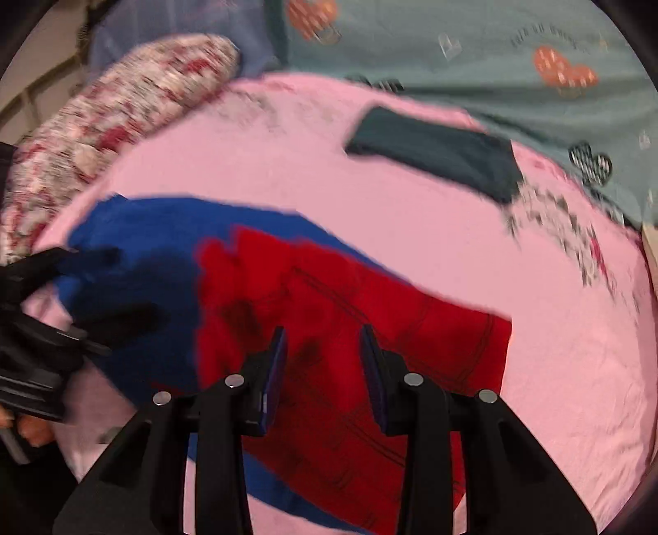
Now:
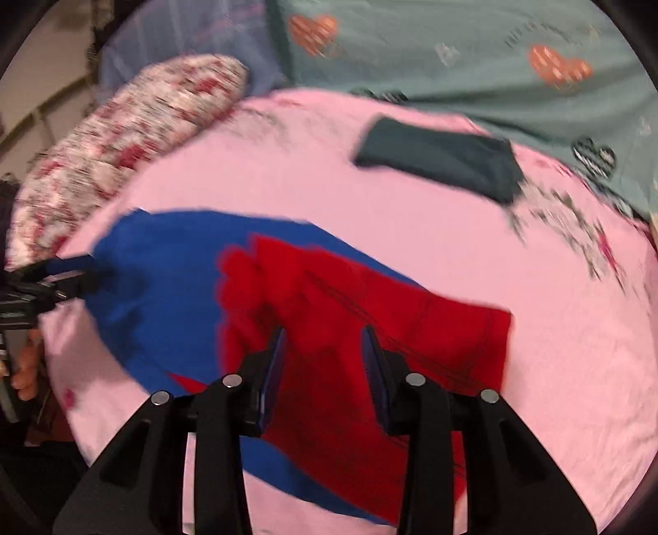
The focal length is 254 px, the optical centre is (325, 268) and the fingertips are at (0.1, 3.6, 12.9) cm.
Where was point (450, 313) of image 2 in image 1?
[449, 316]
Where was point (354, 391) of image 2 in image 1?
[346, 395]
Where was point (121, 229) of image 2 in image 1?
[99, 216]
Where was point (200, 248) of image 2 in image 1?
[181, 241]
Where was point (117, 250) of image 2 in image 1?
[93, 239]
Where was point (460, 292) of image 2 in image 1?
[459, 295]
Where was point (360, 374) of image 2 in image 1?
[354, 376]
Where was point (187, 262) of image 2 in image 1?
[167, 257]
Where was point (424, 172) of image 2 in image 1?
[419, 164]
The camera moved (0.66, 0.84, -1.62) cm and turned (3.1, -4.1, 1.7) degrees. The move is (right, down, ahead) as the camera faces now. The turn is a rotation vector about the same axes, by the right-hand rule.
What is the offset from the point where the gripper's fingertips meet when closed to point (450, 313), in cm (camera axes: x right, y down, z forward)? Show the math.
Match in image 1: (449, 316)
Lens distortion: large, but it mostly cancels out here
Without the rotation = (449, 316) rotated by (-3.1, 4.1, -1.7) degrees = (476, 328)
Parallax in x = 476 - 450 = 26 px
Pixels from centre = 476 - 325 = 151 px
Depth = (focal length · move right - pixels from centre · move ahead) / parallax = (254 · 0.66 - 151 · (-1.62)) / 26 = (167.64 - (-244.62)) / 26 = 412.26 / 26 = 15.9 cm
Right of the camera ≈ 8.7 cm
Down from the camera ≈ 3.1 cm
Offset = (right, down, depth) - fingertips = (8.7, 3.1, 15.9) - (0.1, 3.6, 12.9) = (8.6, -0.5, 3.0) cm
Between the fingers? no
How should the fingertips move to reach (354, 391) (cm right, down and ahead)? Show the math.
Match in image 1: (346, 395)
Lens distortion: too large to triangulate
Estimated depth ≈ 14.0 cm
Right of the camera ≈ 1.8 cm
Down from the camera ≈ 7.4 cm
Offset = (right, down, depth) - fingertips = (1.8, 7.4, 14.0) - (0.1, 3.6, 12.9) = (1.7, 3.8, 1.1) cm
Between the fingers? no
